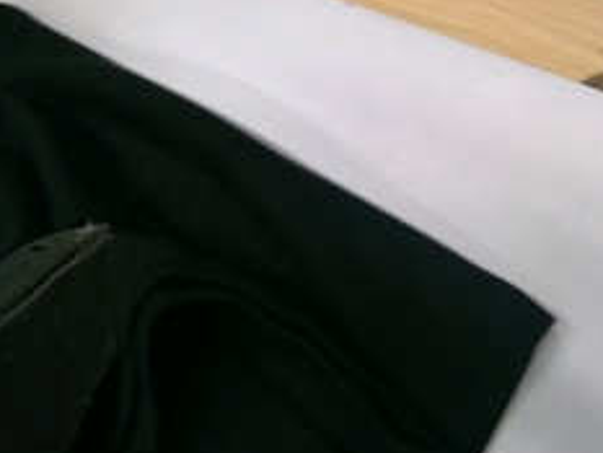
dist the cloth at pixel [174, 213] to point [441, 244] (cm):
11.9
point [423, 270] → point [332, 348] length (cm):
4.5
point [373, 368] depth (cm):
19.9
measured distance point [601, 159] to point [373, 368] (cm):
12.7
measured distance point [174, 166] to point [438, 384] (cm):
15.6
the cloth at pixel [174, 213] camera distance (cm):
25.7
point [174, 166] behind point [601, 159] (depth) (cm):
4.7
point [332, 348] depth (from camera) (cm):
20.4
